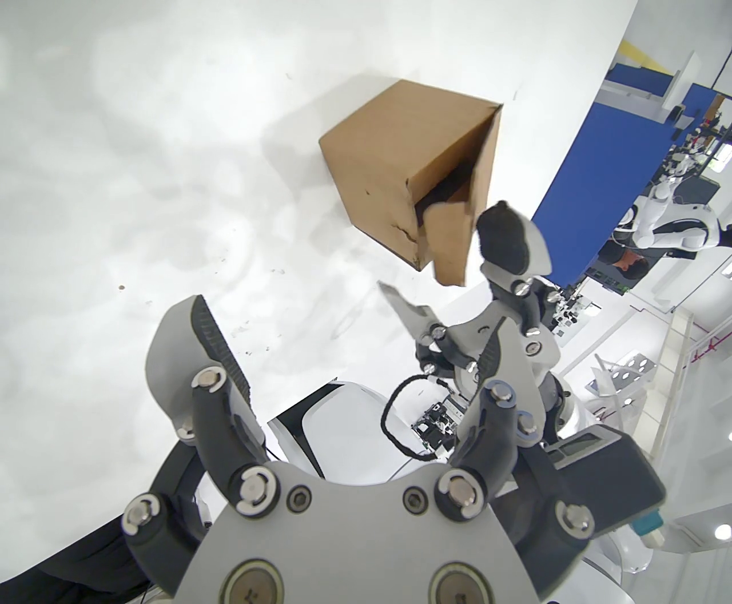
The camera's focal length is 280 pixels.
Camera distance of pixel (247, 428)? Report lengths in inches.

3.0 inches.

Give the pixel coordinates of a carton. (Use 'null' if it's out of view.)

(400, 172)

how far behind pixel (258, 572), depth-wise, is pixel (335, 214)? Report lengths in inches.

7.2 inches.

